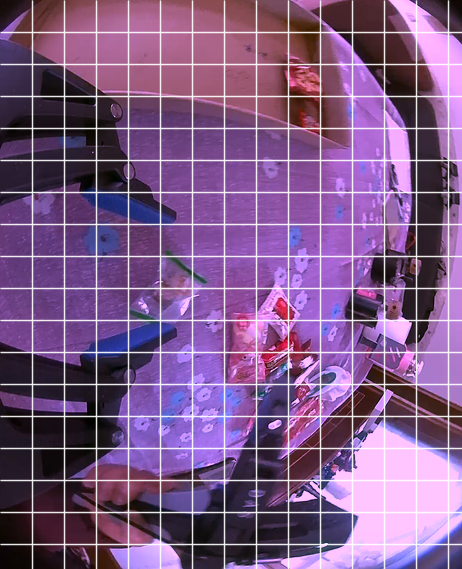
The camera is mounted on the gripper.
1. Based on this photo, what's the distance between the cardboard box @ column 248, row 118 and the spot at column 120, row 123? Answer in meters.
0.086
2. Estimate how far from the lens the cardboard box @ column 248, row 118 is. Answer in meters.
0.124
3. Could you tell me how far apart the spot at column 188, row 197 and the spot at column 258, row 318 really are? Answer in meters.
0.119
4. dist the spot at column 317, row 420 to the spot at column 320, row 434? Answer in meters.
0.665
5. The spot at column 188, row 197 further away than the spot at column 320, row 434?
No.
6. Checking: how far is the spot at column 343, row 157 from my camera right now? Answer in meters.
0.229
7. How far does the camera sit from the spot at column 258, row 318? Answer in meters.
0.193
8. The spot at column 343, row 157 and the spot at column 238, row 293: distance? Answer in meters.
0.224
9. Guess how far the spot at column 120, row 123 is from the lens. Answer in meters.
0.102
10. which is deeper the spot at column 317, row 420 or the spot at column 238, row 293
spot at column 317, row 420
